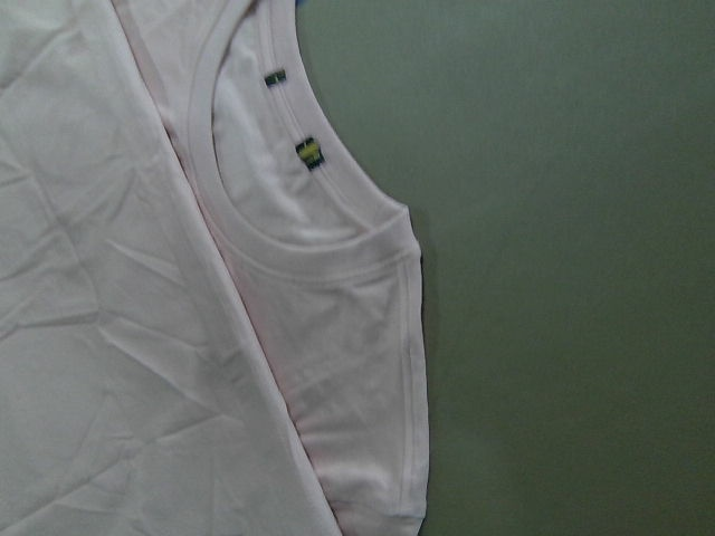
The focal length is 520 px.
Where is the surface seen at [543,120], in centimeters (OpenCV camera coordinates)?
(8.9, -7.0, 24.8)

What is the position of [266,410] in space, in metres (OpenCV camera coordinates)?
(-0.051, 0.080, 0.286)

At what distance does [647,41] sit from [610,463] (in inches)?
7.58

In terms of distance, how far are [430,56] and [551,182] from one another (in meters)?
0.09

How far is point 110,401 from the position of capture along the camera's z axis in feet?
1.07

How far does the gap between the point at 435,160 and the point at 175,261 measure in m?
0.17

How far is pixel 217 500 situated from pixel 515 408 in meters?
0.18

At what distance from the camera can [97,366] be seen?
33.0 centimetres

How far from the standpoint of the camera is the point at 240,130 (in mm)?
304

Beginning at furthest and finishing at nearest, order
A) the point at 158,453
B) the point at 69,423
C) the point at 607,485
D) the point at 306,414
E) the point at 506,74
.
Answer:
the point at 69,423, the point at 158,453, the point at 306,414, the point at 506,74, the point at 607,485

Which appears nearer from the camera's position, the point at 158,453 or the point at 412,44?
the point at 412,44

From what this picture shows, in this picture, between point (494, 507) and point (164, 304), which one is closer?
point (494, 507)

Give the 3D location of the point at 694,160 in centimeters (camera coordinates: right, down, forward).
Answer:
(14.7, -4.7, 22.6)

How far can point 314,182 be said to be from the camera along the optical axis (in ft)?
0.94

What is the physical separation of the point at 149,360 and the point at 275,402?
0.09 meters

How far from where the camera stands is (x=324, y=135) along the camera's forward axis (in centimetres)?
28.5

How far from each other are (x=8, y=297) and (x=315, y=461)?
250 millimetres

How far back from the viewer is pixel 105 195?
33.6 centimetres

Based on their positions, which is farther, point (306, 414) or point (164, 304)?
point (164, 304)

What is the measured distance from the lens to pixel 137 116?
33.0 cm

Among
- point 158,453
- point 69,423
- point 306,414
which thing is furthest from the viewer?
point 69,423

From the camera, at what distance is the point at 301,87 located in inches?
11.52

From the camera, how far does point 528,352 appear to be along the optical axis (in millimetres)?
246
